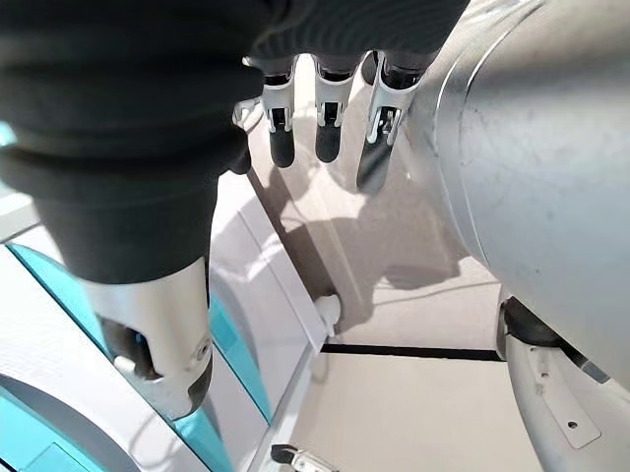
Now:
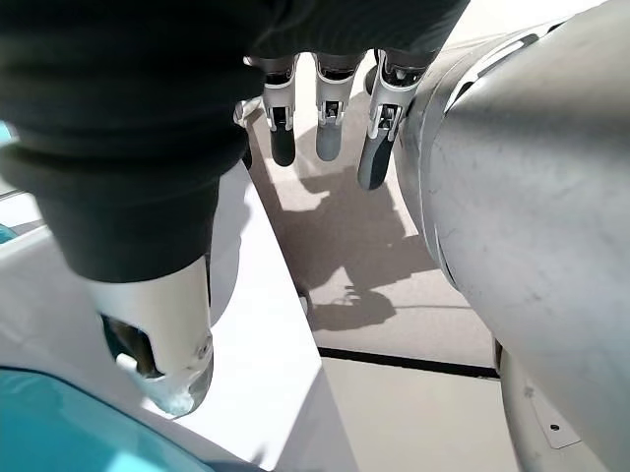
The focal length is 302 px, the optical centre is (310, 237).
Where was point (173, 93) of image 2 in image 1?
on the gripper
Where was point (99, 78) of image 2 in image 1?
on the gripper
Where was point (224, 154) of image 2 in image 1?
on the gripper
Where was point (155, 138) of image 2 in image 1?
on the gripper
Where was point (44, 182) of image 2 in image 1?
on the gripper
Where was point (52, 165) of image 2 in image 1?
on the gripper
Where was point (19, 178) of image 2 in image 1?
on the gripper
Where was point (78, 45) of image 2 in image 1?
on the gripper
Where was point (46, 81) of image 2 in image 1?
on the gripper
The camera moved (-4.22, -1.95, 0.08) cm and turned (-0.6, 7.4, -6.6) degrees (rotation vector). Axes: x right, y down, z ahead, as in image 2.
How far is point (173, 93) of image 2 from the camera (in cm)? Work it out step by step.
Match in image 1: it moves with the camera, so can't triangulate
Depth ~ 4.4 cm
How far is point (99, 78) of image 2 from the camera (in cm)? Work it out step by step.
Match in image 1: it moves with the camera, so can't triangulate
Depth ~ 3.9 cm
